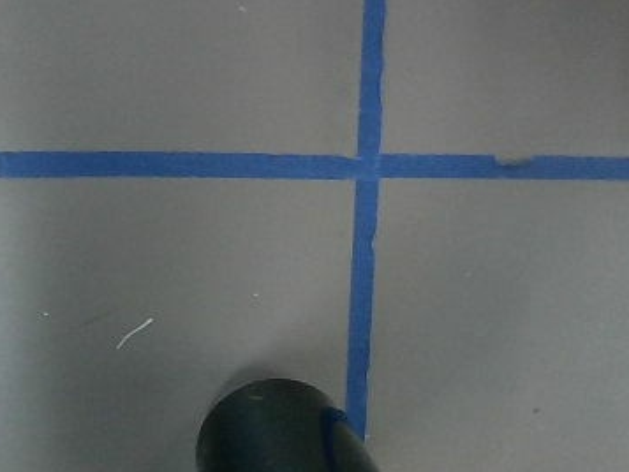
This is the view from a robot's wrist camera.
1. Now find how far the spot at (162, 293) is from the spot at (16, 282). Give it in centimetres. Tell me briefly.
approx 5.7cm
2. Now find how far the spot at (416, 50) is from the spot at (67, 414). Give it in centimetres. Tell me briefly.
approx 20.4cm
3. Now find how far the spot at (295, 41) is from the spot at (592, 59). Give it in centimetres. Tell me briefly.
approx 12.4cm
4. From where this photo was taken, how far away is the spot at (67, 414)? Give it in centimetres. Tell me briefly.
Its depth is about 32.7cm.
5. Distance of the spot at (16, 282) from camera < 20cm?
No
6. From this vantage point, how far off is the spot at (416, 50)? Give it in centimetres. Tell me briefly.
Roughly 33.3cm.
